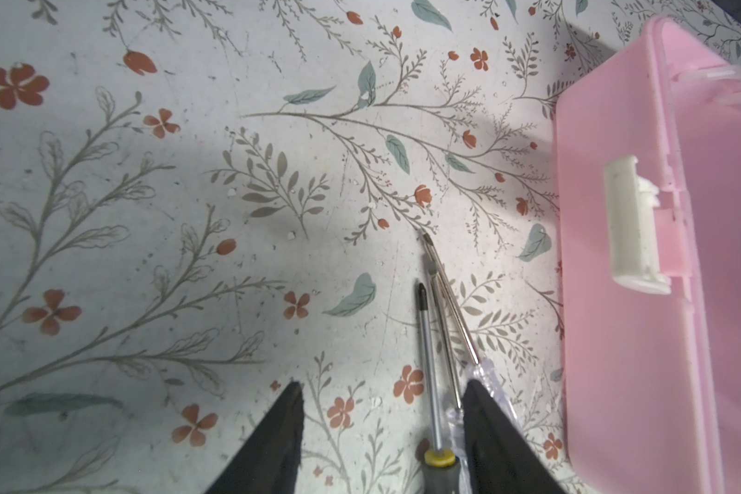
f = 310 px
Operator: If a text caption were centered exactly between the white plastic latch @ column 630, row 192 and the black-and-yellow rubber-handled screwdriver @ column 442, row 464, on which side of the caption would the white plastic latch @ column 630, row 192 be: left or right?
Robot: right
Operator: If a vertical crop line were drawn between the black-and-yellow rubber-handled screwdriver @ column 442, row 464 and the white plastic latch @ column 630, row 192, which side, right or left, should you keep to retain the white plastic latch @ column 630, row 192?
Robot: right
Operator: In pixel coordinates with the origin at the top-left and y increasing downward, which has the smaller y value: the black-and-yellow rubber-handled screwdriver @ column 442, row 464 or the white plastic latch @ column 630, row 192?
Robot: the white plastic latch
